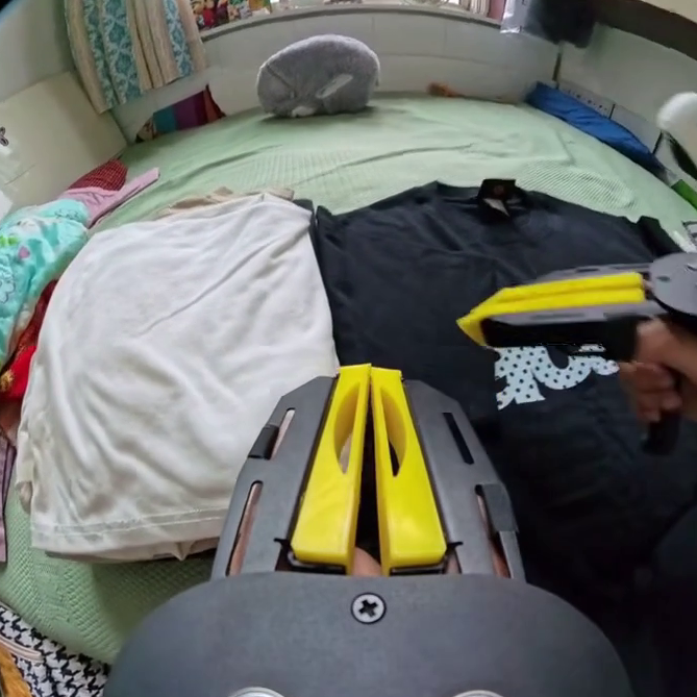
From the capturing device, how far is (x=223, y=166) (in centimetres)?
68.8

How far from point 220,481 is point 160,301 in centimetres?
16.6

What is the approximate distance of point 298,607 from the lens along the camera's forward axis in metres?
0.04

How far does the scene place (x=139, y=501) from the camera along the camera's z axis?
0.16m

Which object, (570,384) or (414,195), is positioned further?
(414,195)

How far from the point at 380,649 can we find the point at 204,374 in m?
0.21

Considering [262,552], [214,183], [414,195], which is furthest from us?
[214,183]

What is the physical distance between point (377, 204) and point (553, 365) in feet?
1.13

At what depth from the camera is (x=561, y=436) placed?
0.23m

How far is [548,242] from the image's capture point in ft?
1.25

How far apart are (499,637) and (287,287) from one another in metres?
0.27

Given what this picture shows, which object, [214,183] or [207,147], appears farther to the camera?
[207,147]

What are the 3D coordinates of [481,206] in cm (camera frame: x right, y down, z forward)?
(21.0, -23.6, 41.9)

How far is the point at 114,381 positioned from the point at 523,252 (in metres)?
0.49

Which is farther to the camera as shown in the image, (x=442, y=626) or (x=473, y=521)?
(x=473, y=521)

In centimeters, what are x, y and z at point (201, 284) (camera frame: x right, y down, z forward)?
(-13.8, -6.2, 25.7)

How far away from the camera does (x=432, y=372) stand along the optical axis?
28.2 centimetres

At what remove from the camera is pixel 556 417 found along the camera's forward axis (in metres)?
0.24

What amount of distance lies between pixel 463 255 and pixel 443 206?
118 millimetres

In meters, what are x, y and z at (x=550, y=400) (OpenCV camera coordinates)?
(0.208, 0.049, 0.253)

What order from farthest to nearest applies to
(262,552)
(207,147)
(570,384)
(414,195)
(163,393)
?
(207,147) → (414,195) → (570,384) → (163,393) → (262,552)

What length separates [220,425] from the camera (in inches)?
7.24

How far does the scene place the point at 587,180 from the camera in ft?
1.73
